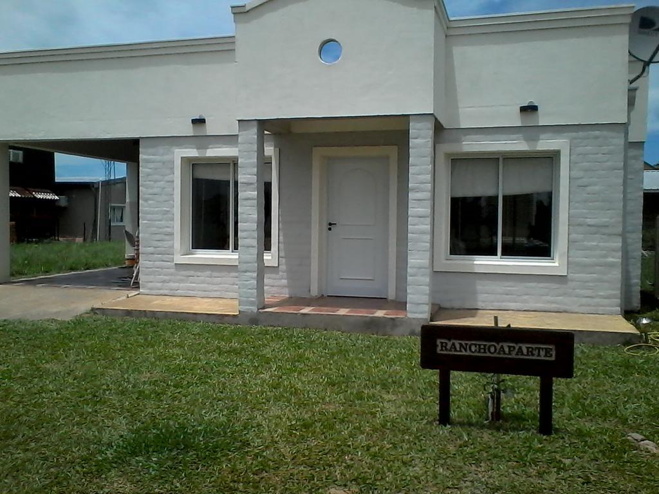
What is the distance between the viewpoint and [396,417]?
5.00 meters

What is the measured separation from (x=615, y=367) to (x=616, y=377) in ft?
1.33

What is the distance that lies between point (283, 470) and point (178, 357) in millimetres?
3046

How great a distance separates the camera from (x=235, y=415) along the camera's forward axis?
5.03m

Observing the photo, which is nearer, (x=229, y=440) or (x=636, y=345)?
(x=229, y=440)

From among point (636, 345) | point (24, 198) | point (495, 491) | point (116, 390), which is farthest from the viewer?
point (24, 198)

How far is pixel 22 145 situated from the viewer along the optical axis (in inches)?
453

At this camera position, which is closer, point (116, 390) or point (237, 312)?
point (116, 390)

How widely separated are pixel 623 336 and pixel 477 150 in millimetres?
3111

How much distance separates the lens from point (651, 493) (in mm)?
3768

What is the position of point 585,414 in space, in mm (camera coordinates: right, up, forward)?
(2010, -1317, 5090)

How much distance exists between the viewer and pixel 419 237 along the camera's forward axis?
26.5 feet

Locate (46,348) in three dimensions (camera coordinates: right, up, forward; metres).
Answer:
(-3.15, -1.13, 7.20)

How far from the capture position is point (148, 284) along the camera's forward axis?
10.4 meters

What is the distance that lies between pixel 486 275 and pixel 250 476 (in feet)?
19.5

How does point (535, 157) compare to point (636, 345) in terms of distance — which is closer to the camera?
point (636, 345)

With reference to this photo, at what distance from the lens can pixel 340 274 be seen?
392 inches

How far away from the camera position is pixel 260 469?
407 centimetres

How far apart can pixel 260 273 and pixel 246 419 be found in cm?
395

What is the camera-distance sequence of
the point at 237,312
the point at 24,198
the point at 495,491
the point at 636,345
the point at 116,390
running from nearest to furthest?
the point at 495,491, the point at 116,390, the point at 636,345, the point at 237,312, the point at 24,198

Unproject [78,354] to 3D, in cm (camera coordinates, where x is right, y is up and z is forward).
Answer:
(-269, -115, 693)

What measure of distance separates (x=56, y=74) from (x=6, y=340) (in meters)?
5.07

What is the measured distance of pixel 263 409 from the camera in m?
5.19
